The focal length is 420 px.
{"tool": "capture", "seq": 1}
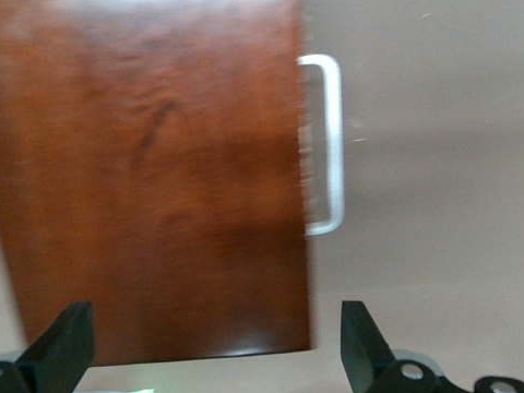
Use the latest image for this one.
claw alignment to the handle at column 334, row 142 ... Right 0.124m, then up 0.049m.
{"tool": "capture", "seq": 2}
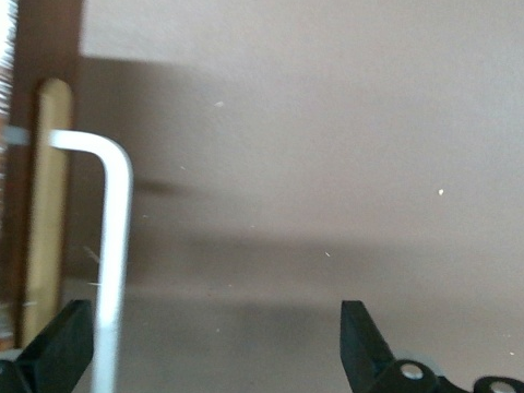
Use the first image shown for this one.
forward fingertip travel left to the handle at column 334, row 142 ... 0.376m.
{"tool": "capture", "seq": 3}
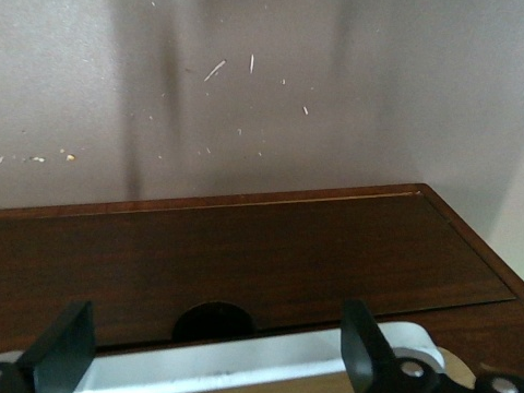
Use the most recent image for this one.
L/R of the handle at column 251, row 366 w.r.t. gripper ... Right.
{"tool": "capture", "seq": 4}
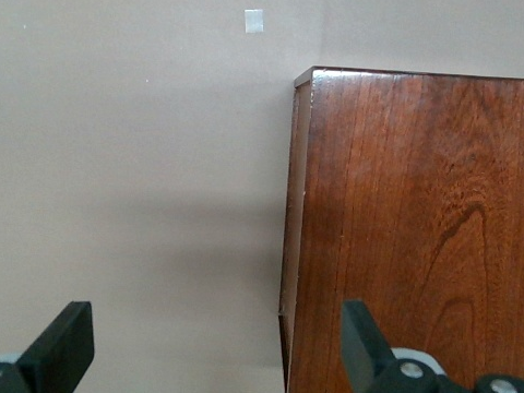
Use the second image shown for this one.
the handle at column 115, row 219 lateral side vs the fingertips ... Left.
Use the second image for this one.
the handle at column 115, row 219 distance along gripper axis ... 0.016m.
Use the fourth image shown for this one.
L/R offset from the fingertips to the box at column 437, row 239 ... Right 0.186m.
